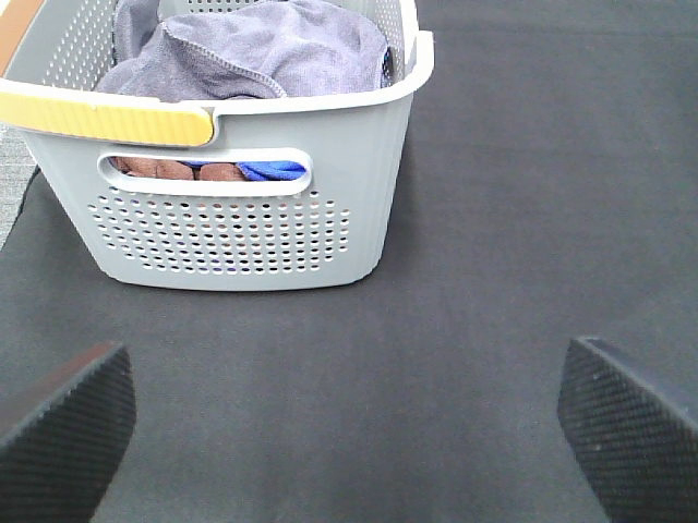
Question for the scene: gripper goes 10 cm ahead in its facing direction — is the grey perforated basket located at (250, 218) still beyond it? yes
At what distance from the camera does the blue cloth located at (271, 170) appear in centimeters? 40.9 cm
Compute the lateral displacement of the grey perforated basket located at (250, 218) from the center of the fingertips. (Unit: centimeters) 5.9 cm left
